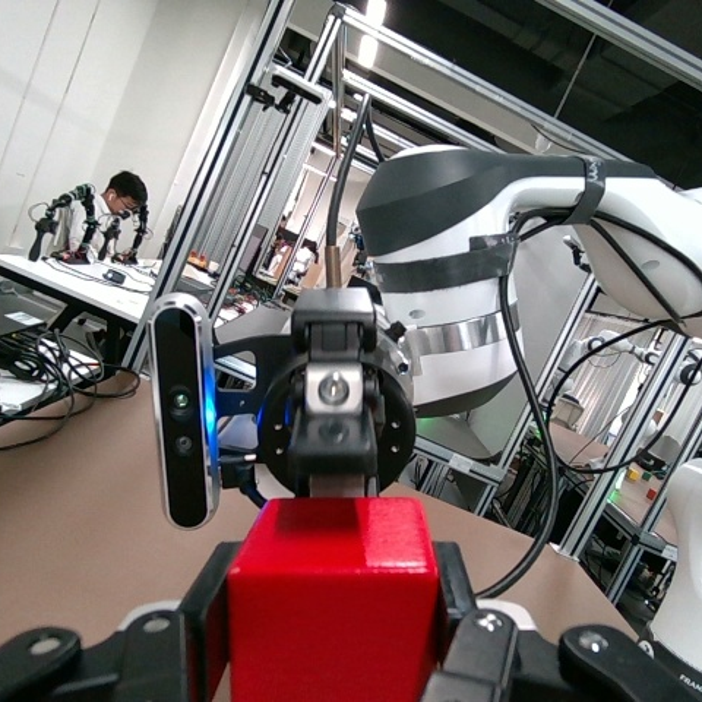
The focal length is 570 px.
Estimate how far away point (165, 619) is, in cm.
11.8
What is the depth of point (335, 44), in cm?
176.3
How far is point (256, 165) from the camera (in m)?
1.713
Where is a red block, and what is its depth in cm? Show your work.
Pixel: (332, 578)
Endpoints: (228, 600), (438, 600)
Span in the image = 438 - 228 = 210 px
Real span ≈ 4.8 cm
Depth = focal length · real span / span in the image = 570 · 4.8 / 210 = 13.0 cm
